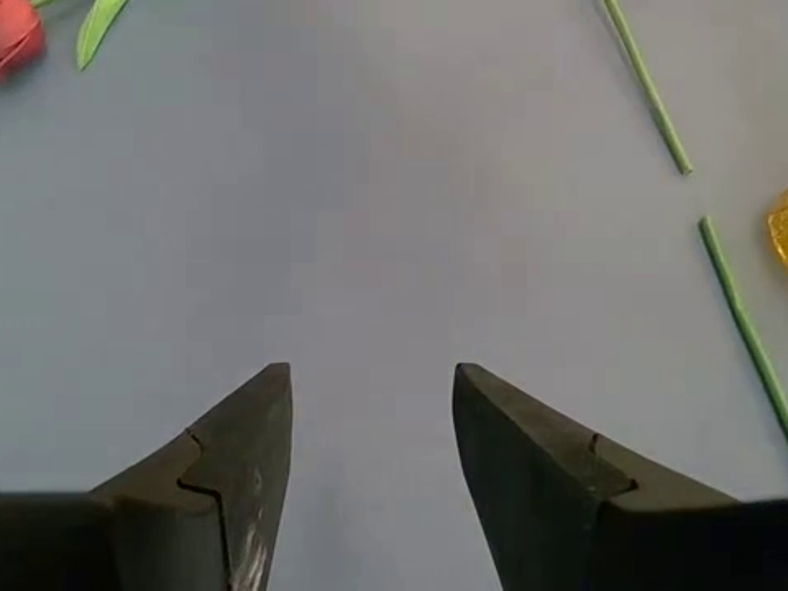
**Question:** Which way, and how far, should the hand shift sideways to be centered on the green stem located at [770, 383]?
**Answer:** 177 millimeters right.

**Question:** What is the forward (approach-axis) distance from the jaw tips to the green stem located at [770, 383]?
**Answer:** 98 millimeters.

**Question:** How far back from the lens is the leaf located at [96, 32]?
**Answer:** 291 millimeters.

**Question:** Give the two-axis move, ignoring depth, that centers the gripper on the leaf located at [96, 32].
**Answer:** 138 millimeters left, then 92 millimeters up.

